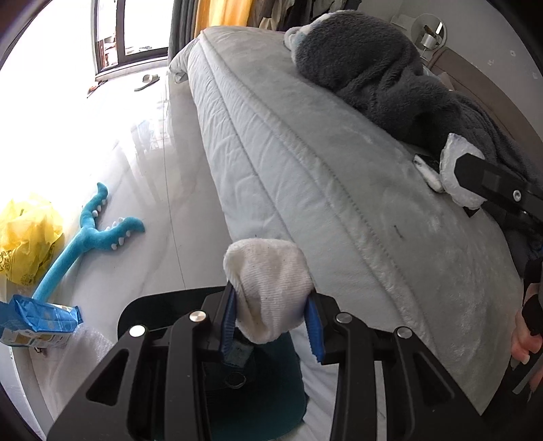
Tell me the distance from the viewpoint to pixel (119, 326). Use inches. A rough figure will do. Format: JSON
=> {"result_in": 7}
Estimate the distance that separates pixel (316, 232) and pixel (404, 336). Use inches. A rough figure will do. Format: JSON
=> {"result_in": 5}
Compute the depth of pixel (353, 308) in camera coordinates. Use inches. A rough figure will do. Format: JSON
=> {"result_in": 6}
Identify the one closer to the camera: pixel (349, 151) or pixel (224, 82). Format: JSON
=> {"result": "pixel (349, 151)"}
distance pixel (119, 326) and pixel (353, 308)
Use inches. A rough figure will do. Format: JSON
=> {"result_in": 10}
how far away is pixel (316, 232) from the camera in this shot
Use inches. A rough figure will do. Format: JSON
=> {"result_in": 7}
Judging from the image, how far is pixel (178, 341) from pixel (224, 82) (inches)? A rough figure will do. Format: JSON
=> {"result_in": 17}
